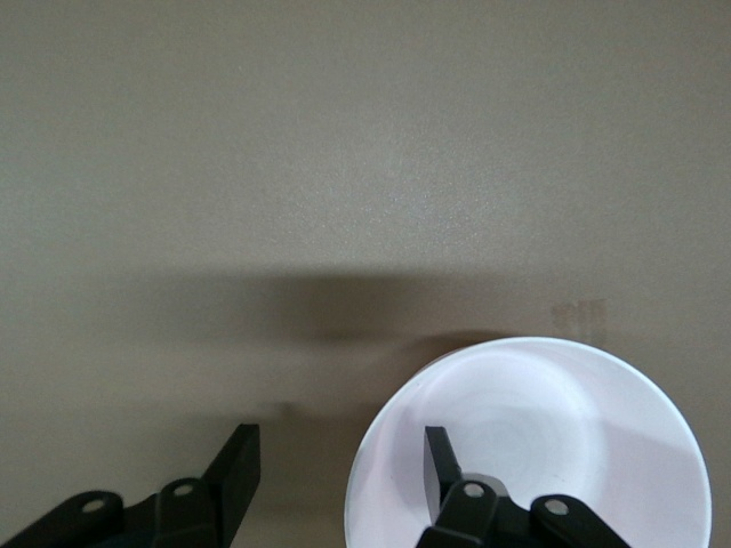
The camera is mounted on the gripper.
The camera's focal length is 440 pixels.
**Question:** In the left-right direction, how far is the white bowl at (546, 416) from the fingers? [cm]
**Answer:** 8.5 cm to the right or so.

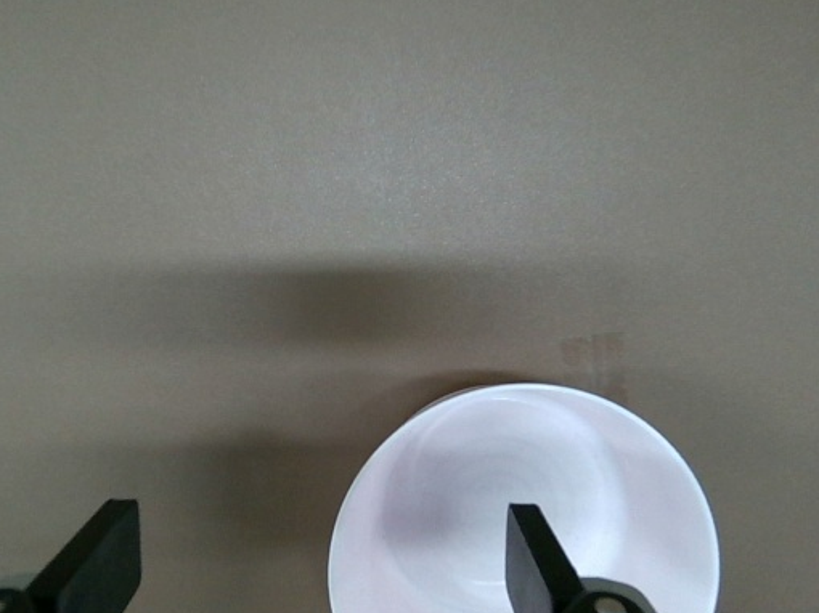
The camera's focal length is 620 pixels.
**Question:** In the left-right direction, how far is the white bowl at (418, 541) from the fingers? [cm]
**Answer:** 3.0 cm to the right or so.

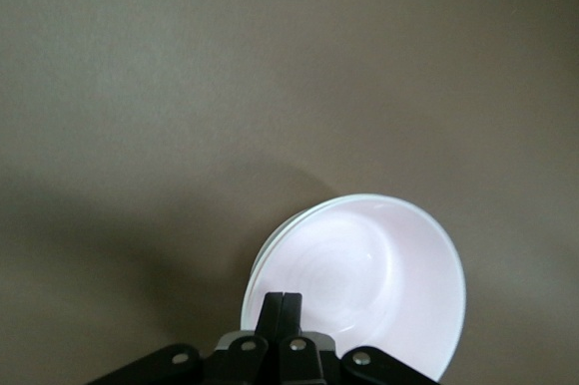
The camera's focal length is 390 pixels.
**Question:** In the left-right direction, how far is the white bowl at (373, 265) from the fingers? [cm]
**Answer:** 5.1 cm to the right or so.

